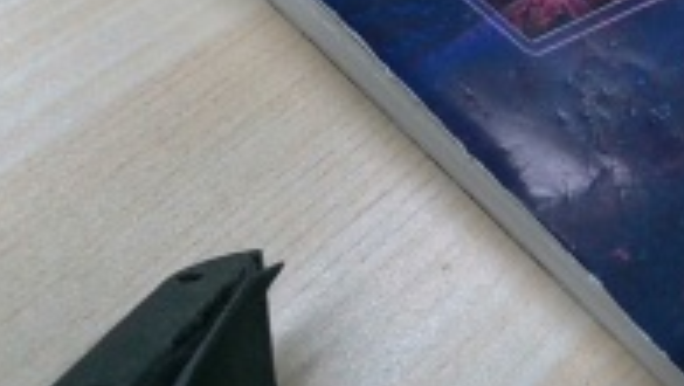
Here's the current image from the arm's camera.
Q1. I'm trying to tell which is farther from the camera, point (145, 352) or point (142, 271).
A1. point (142, 271)

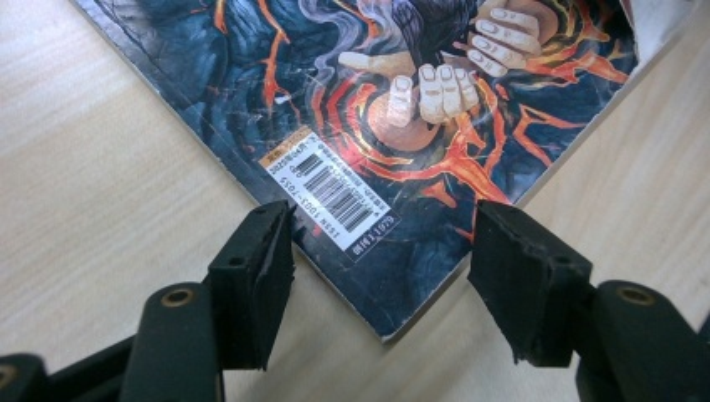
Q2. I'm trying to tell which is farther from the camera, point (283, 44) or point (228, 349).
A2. point (283, 44)

